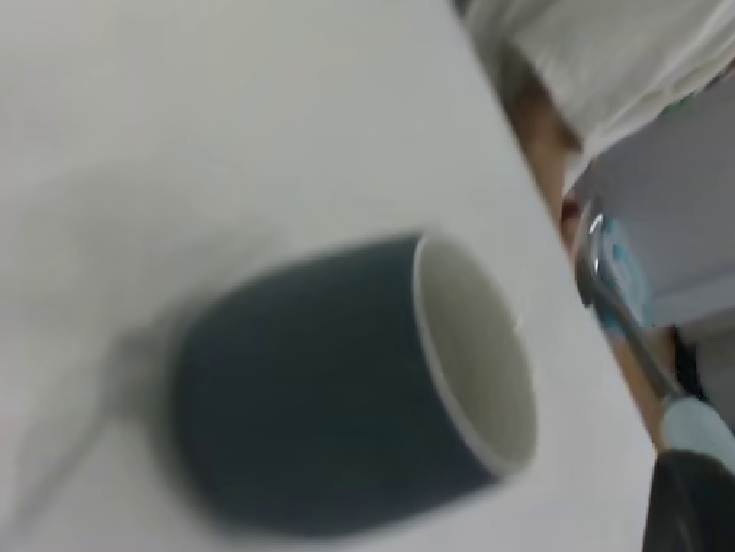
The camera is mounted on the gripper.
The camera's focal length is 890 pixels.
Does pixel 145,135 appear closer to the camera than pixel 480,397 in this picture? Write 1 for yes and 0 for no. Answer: 0
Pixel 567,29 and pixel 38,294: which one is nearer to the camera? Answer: pixel 38,294
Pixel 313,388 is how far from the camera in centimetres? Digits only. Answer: 23.7
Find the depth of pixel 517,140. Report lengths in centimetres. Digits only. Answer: 99.9
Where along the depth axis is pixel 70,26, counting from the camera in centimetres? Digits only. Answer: 30.1
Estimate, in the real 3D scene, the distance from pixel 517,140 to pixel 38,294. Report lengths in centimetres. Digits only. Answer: 81.1
